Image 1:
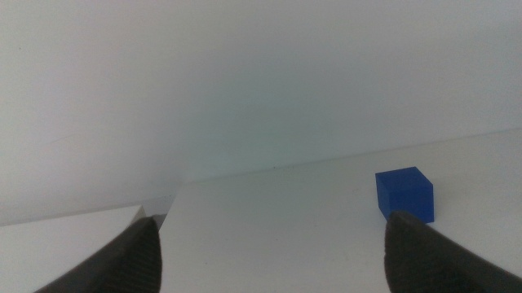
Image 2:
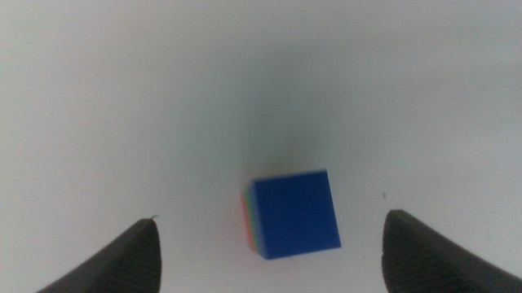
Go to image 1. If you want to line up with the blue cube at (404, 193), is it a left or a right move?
right
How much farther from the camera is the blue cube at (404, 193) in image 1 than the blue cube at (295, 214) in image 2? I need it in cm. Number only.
17.9
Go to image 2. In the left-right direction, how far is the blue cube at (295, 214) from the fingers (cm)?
right by 1.9
